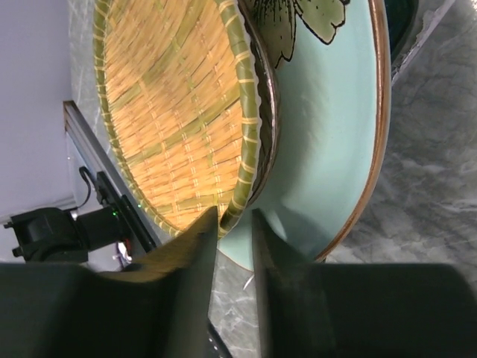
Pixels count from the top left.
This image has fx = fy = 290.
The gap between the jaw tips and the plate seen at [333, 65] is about 0.083m.
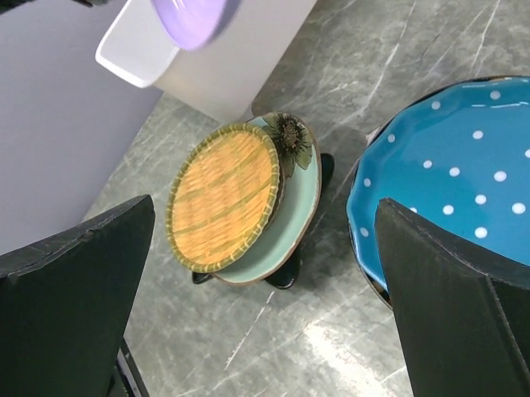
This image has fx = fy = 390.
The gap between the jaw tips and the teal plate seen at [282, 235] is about 0.248m.
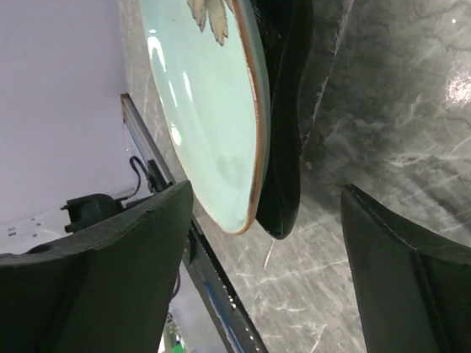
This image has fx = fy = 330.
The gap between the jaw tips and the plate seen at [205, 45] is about 0.100m.
